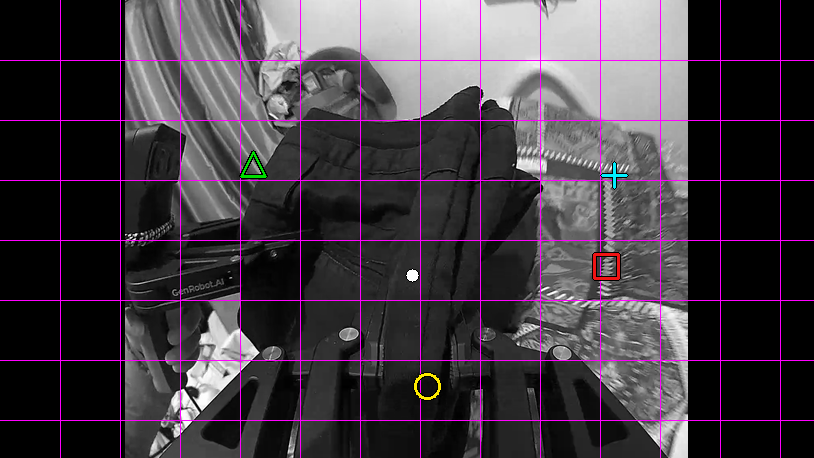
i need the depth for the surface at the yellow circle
Depth: 6.8 centimeters.
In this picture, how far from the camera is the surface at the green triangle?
Somewhere near 133.5 centimeters.
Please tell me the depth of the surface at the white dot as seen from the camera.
It's 8.5 centimeters away.
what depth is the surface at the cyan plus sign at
Its depth is about 29.0 centimeters.
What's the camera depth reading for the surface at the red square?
Somewhere near 22.5 centimeters.
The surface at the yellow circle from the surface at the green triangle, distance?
Just about 165.9 centimeters.
